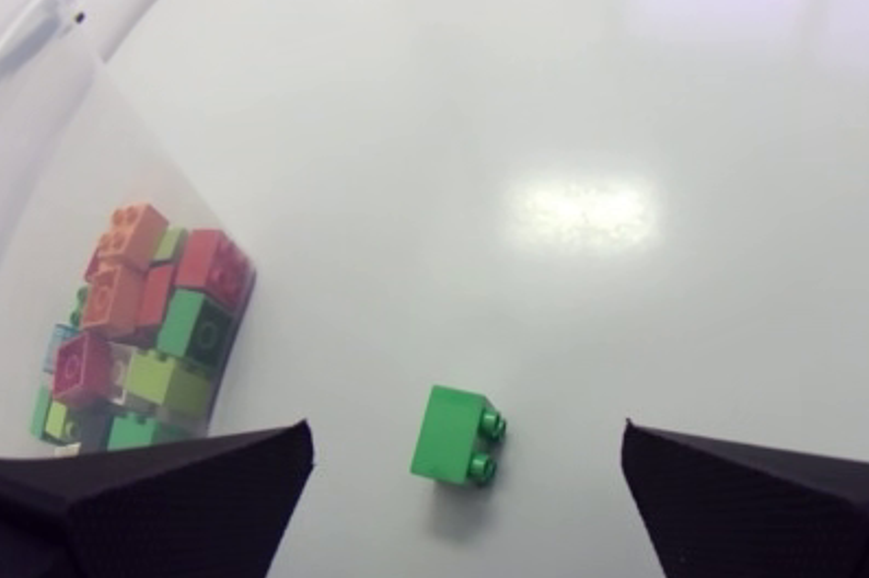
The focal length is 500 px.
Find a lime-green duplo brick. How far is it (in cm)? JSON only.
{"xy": [465, 423], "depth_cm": 16.2}
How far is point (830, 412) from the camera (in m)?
0.16
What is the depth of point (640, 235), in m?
0.21
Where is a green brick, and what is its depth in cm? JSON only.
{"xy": [195, 327], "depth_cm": 20.2}
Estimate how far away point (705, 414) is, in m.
0.17
